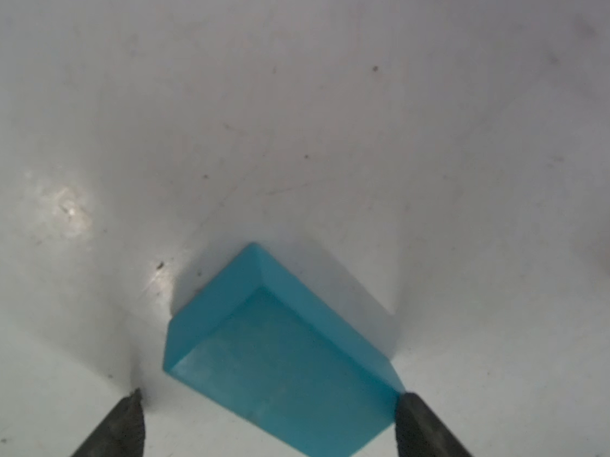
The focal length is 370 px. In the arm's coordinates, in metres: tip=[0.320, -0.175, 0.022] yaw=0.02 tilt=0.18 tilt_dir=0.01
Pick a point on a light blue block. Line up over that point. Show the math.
Light blue block: pixel (263, 348)
Spot straight below the gripper: (253, 407)
Error right in the image ≈ 0.001 m
Error up in the image ≈ 0.025 m
Image right, in the arm's axes = (cos(yaw), sin(yaw)) = (cos(0.02), sin(0.02)) = (1.000, 0.020)
Image up, in the arm's axes = (-sin(yaw), cos(yaw)) = (-0.020, 1.000)
Move = error right × image right + error up × image up = 0.001 × (1.000, 0.020) + 0.025 × (-0.020, 1.000) = (0.001, 0.025) m
Goal = tip + move = (0.320, -0.175) + (0.001, 0.025) = (0.321, -0.150) m
Length of the move = √(0.001² + 0.025²) = 0.025 m
Lined up before the move (within 0.02 m)? 0.025 ≥ 0.02, so no
